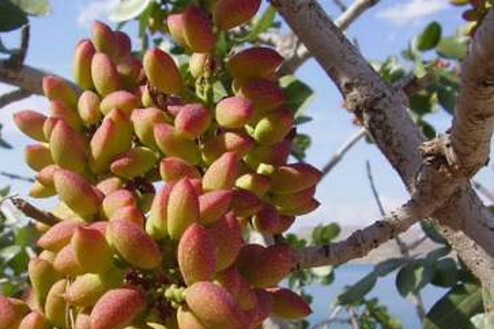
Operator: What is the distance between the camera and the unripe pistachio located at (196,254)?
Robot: It's about 36.3 centimeters away.
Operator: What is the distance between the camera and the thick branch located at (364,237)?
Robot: It's about 40.5 centimeters away.
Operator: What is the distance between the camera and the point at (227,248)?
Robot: It's about 37.6 centimeters away.
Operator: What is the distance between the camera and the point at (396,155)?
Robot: It's about 39.4 centimeters away.
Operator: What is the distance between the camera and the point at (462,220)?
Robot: It's about 40.1 centimeters away.
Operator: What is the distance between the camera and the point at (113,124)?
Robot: It's about 41.6 centimeters away.
